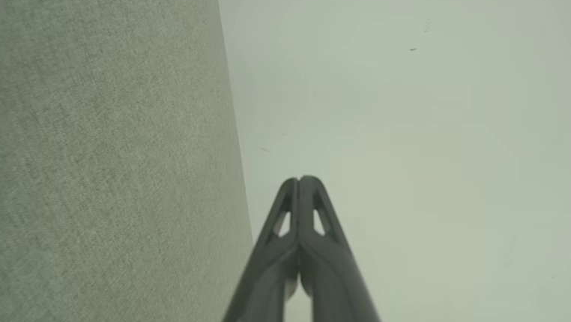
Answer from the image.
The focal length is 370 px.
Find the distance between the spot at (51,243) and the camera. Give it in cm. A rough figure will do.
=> 17 cm
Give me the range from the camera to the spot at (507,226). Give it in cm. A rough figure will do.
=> 53 cm
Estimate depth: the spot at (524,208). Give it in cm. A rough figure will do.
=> 52 cm
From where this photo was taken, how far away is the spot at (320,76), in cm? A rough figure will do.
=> 50 cm
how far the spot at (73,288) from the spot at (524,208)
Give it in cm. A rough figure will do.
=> 58 cm
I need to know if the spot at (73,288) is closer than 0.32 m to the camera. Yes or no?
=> Yes
